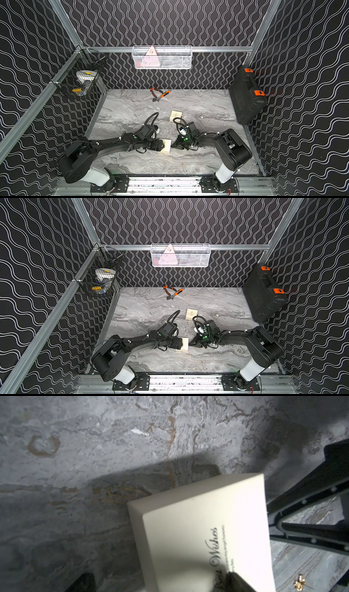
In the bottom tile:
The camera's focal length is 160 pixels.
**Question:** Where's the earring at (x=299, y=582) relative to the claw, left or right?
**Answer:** right

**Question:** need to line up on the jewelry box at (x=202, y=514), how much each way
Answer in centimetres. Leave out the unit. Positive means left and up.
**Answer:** -1.9, 4.5

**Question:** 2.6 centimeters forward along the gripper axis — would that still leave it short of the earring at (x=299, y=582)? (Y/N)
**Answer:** Y.

